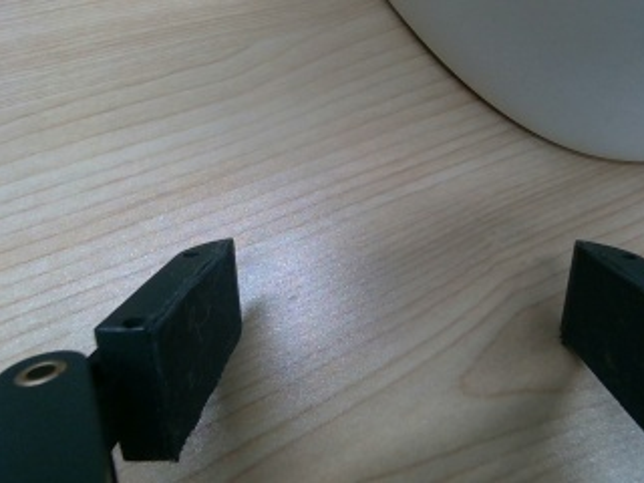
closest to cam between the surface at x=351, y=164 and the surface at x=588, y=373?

That's the surface at x=588, y=373.

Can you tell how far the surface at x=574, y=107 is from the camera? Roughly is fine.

Looks like 0.11 m.

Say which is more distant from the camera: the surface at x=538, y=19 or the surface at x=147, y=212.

Looks like the surface at x=147, y=212.

